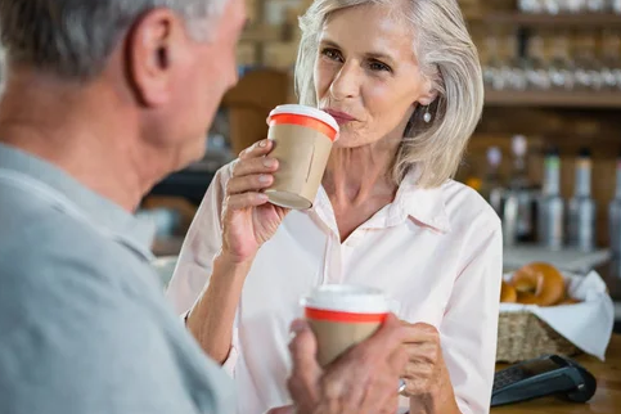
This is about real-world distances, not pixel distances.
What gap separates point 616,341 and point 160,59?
5.73 ft

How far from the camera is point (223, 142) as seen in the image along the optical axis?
5075 mm

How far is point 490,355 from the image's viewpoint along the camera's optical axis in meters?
1.71

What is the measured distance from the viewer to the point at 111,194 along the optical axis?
92 centimetres

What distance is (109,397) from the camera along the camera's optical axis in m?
0.76

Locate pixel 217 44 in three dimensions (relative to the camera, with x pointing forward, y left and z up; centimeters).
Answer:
(96, 10, 17)

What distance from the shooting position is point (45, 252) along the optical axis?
2.53 ft

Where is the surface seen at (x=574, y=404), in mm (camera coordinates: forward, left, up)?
(1840, -527, -395)

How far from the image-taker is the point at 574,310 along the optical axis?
2061 millimetres

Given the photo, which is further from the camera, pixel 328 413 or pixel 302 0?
pixel 302 0

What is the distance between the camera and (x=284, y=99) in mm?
5070

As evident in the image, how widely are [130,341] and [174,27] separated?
311 millimetres

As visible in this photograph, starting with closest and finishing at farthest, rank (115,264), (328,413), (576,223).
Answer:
(115,264) → (328,413) → (576,223)

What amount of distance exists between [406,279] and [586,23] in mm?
2954

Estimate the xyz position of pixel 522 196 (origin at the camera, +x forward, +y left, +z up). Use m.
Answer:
(4.31, -0.99, 0.05)

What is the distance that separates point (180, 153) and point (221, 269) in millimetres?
679

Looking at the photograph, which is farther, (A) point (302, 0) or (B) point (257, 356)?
(A) point (302, 0)

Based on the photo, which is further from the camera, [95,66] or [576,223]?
[576,223]

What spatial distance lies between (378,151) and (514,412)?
0.60 meters

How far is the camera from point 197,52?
3.05 feet

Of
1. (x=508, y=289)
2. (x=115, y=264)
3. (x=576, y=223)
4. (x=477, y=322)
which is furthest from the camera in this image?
(x=576, y=223)

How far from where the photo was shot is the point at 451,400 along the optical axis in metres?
1.57

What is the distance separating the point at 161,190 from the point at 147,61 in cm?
400
